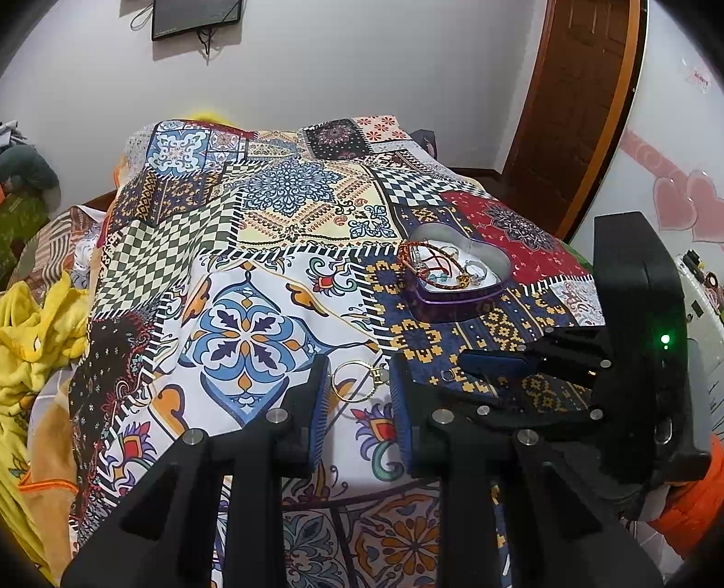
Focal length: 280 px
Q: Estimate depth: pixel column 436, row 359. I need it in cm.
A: 19.7
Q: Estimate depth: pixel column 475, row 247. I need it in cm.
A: 25.2
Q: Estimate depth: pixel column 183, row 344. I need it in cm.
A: 14.3
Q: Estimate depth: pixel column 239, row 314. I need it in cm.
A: 16.9
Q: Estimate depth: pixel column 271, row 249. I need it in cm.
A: 25.1
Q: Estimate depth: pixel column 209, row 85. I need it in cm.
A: 85.6
